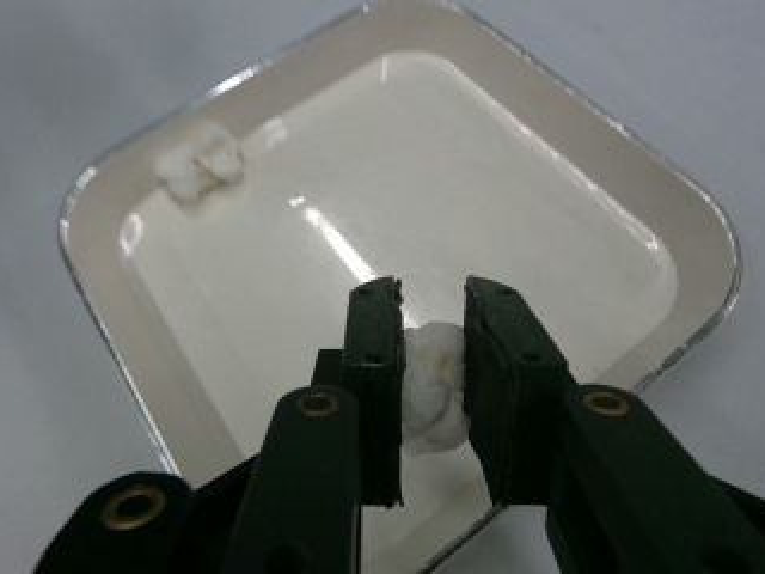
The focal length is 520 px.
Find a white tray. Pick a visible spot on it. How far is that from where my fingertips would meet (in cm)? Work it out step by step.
Where the fingertips would meet: at (427, 316), depth ~ 11.2 cm
White tray: at (441, 171), depth ~ 16.8 cm
Forward = object depth - fingertip depth = 16.8 - 11.2 = 5.6 cm
Right of the fingertips ~ 0.9 cm
Down from the fingertips ~ -4.4 cm
Total distance = sqrt(forward**2 + right**2 + down**2) = sqrt(5.6**2 + 0.9**2 + (-4.4)**2) = 7.2 cm
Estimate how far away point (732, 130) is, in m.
0.17
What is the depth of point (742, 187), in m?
0.16
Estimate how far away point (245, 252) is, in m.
0.16
